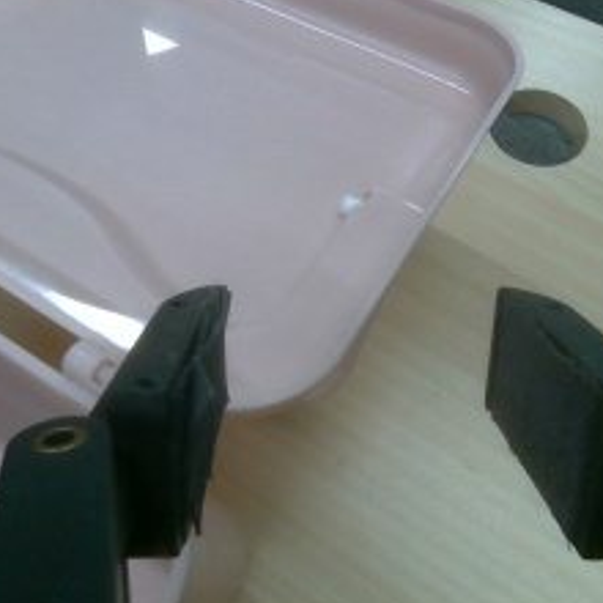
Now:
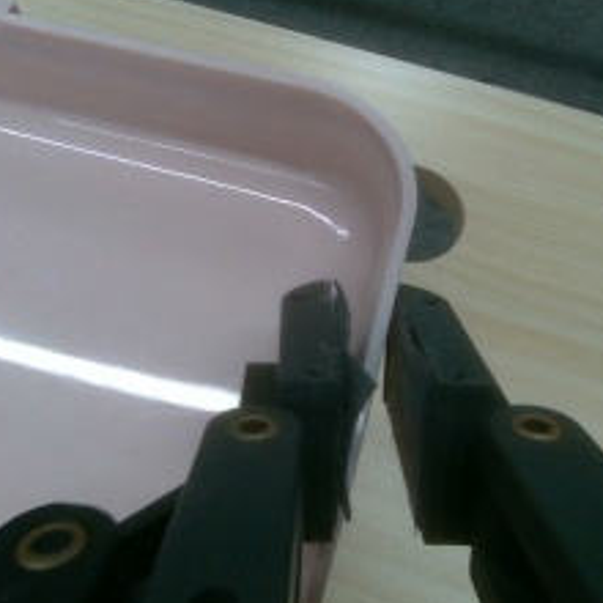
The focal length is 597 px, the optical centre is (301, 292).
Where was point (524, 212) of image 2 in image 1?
out of view
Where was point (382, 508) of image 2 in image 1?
[468, 333]
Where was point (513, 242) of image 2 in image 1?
out of view
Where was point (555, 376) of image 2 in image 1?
out of view
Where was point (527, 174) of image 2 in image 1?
out of view
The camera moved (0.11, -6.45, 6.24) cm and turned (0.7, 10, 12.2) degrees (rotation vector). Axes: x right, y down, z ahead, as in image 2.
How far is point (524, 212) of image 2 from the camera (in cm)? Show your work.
Same point in image 1: out of view, so can't triangulate
Depth ≈ 25.9 cm
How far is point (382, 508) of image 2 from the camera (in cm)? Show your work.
Same point in image 1: (468, 333)
Lens distortion: small
With the camera's turn undone = (468, 333) rotated by (-0.7, -10, -12.2) degrees = (366, 315)
Shift in y = 315 − 508 = -193 px
Pixels from centre = 315 − 292 = 23 px
Depth = (focal length × move down − pixels from centre × move ahead) ÷ shift = (597 × (-6.45) − 23 × 6.24) ÷ (-193) = (-3850.65 − 143.52) ÷ (-193) = -3994.17 ÷ (-193) = 20.7 cm
